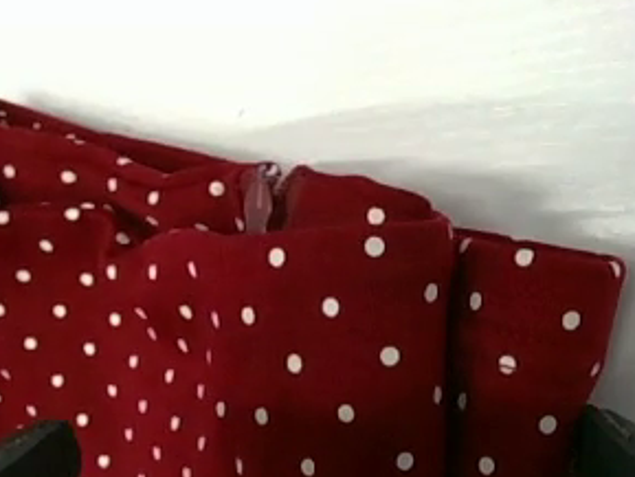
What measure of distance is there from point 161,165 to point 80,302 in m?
0.04

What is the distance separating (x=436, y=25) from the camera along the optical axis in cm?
17.1

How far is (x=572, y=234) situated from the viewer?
154 millimetres

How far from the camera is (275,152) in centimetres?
19.4

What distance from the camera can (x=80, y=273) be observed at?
0.19m

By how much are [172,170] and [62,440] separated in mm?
68

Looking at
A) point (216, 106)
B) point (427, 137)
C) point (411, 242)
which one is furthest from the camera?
point (216, 106)

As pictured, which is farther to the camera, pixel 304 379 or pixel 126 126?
pixel 126 126

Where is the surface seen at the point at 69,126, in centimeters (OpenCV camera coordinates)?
(-5.7, -2.5, 20.5)

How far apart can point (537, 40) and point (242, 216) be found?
0.06m

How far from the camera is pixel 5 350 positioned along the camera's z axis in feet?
0.66

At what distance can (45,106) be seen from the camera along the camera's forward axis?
0.24m

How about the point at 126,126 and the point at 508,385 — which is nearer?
the point at 508,385

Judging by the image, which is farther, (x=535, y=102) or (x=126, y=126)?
(x=126, y=126)

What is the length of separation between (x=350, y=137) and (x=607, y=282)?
0.07m

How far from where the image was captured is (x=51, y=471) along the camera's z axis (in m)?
0.14

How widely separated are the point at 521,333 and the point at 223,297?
49 millimetres

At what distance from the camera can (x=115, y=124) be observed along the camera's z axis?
0.739 ft

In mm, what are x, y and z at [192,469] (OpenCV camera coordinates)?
(-25, 46, 170)

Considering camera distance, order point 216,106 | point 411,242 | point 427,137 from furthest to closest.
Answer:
point 216,106 > point 427,137 > point 411,242

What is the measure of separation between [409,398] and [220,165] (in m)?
0.07

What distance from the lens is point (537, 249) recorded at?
13.5cm

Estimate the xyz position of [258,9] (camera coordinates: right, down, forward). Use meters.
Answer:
(-0.013, -0.050, 0.198)
